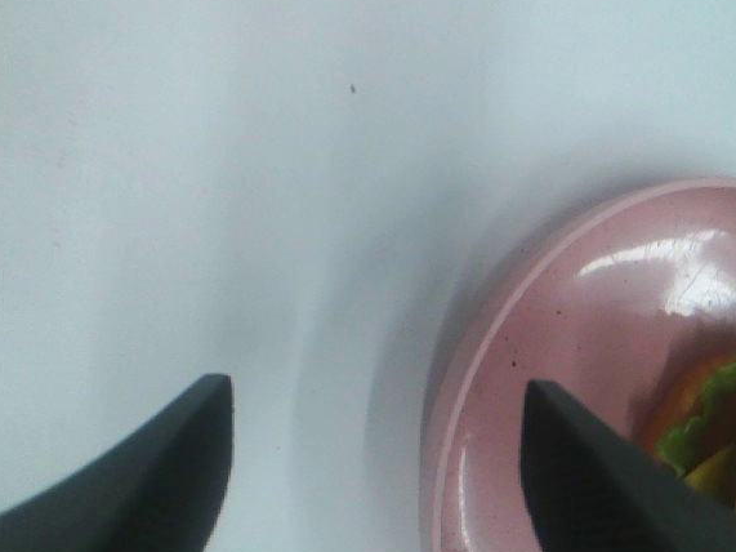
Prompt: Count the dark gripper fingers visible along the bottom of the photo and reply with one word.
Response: Two

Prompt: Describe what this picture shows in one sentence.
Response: A shiny pink plate holding an orange-brown item with green and yellow parts sits on a pale surface, with two blurry dark gripper fingers in the foreground.

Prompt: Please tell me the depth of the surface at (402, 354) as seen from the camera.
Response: 20.6 cm.

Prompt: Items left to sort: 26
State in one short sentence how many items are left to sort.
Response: There are 26 items left to sort.

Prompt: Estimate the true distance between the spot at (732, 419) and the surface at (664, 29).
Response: 13.5 cm.

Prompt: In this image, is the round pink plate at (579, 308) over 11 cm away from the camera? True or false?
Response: True.

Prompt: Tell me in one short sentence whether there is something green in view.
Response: Yes, there is something green in view.

